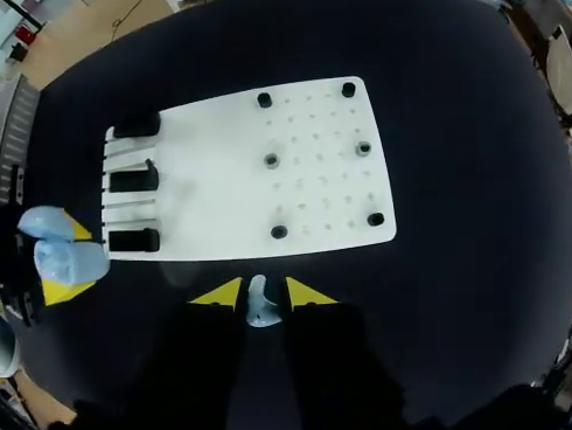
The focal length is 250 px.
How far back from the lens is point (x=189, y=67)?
approx. 231 millimetres
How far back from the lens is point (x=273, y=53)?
approx. 222 millimetres
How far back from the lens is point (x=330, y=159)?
approx. 206 millimetres
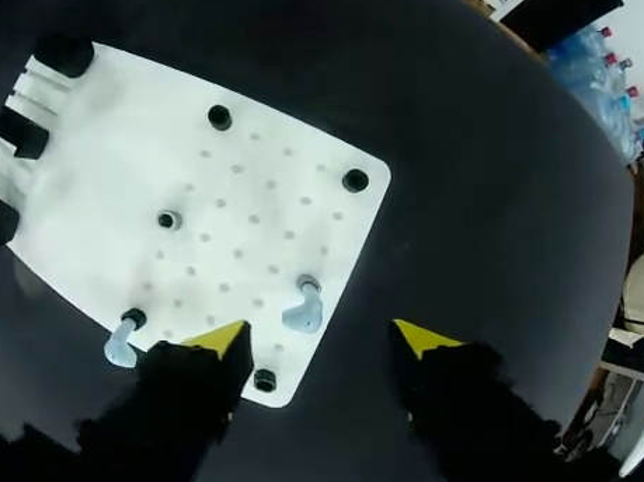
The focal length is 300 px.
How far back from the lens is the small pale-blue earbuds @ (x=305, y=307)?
approx. 127 millimetres
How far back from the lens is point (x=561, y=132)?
approx. 196 millimetres
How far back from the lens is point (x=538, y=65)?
approx. 191 millimetres
